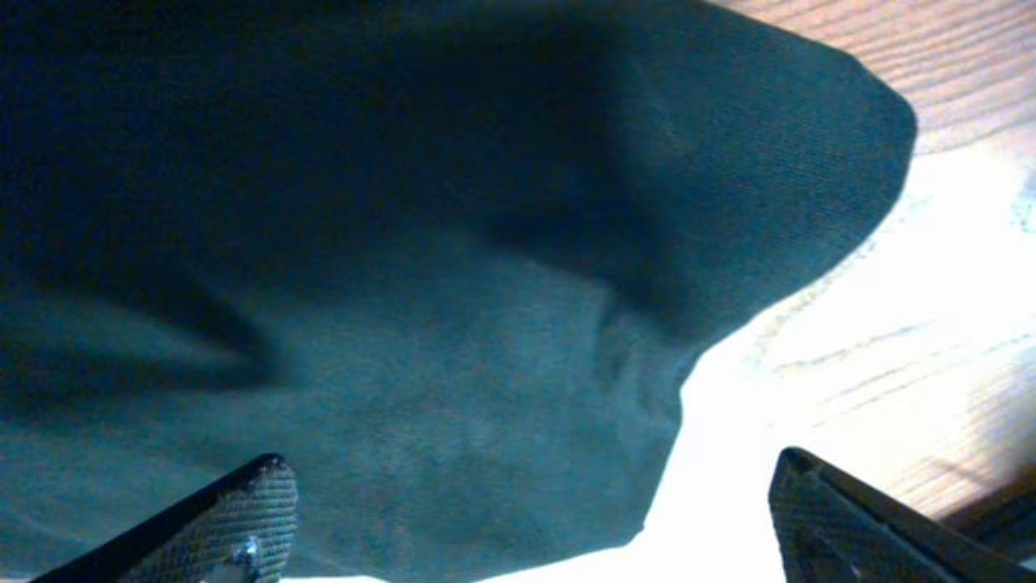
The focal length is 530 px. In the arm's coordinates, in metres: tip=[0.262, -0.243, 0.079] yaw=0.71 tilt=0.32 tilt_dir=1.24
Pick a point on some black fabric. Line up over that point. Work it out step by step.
Black fabric: at (400, 225)
Spot straight below the gripper: (447, 318)
Gap right in the picture ≈ -0.014 m
Gap up in the picture ≈ 0.032 m
Picture right, in the arm's axes = (cos(yaw), sin(yaw)) = (cos(0.71), sin(0.71)) = (0.758, 0.652)
Picture up, in the arm's axes = (-sin(yaw), cos(yaw)) = (-0.652, 0.758)
Move = gap right * picture right + gap up * picture up = -0.014 * (0.758, 0.652) + 0.032 * (-0.652, 0.758) = (-0.031, 0.015) m
New position = tip + move = (0.262, -0.243) + (-0.031, 0.015) = (0.231, -0.228) m
Distance to move = sqrt((-0.031)^2 + 0.015^2) = 0.034 m
Lined up already (within 0.02 m)? 0.034 >= 0.02, so no
